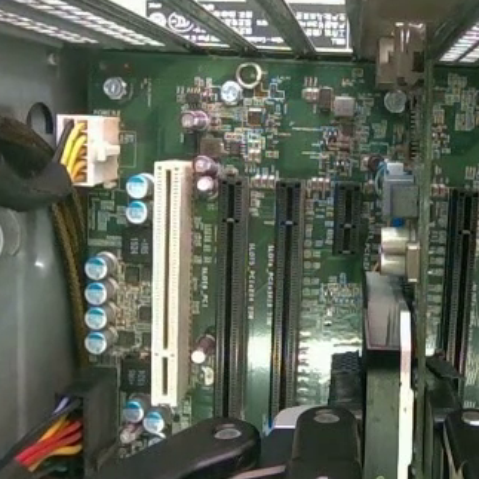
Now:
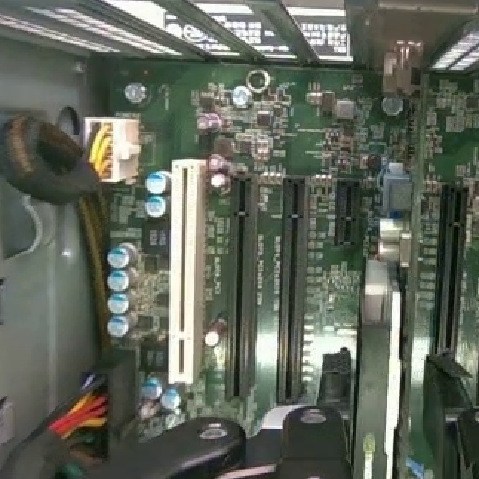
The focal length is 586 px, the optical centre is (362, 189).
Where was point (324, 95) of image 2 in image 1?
[321, 91]
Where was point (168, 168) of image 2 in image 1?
[150, 170]
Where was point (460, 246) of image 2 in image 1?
[470, 256]
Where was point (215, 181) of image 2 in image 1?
[202, 185]
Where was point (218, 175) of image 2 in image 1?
[205, 178]
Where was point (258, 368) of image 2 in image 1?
[249, 389]
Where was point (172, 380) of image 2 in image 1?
[155, 402]
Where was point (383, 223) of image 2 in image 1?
[385, 231]
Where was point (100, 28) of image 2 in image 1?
[64, 11]
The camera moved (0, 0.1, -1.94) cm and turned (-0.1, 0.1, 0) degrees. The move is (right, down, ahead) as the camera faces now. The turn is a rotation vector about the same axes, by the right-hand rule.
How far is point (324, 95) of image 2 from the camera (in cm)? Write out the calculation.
Same point in image 1: (321, 91)
Lens distortion: small
With the camera's turn undone = (321, 91) rotated by (0.1, -0.1, 0) degrees = (320, 90)
Parallax in y = 90 - 95 = -5 px, too small to triangulate
Depth by eye ≈ 22.5 cm
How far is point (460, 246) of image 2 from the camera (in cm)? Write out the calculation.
Same point in image 1: (470, 256)
Lens distortion: small
With the camera's turn undone = (470, 256) rotated by (0.1, -0.1, 0) degrees = (469, 255)
Parallax in x = 469 - 460 = 9 px, too small to triangulate
Depth by eye ≈ 22.5 cm
